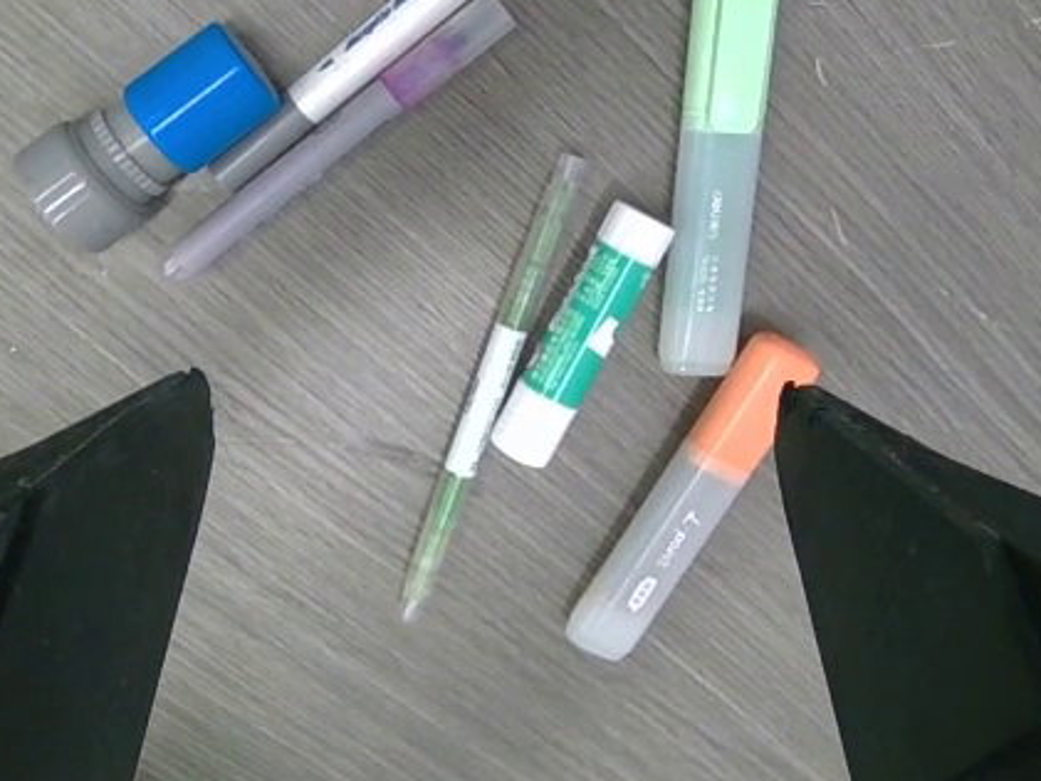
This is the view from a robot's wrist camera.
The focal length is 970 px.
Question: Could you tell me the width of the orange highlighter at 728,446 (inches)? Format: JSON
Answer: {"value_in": 0.9}

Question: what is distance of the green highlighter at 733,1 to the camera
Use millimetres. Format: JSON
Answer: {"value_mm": 262}

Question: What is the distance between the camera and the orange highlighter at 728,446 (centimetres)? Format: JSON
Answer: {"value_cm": 29.3}

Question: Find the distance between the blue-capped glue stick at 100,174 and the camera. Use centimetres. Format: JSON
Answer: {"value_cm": 23.9}

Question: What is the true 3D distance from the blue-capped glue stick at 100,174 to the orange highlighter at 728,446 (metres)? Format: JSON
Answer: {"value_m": 0.192}

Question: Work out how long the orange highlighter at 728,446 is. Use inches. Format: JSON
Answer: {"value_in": 4.6}

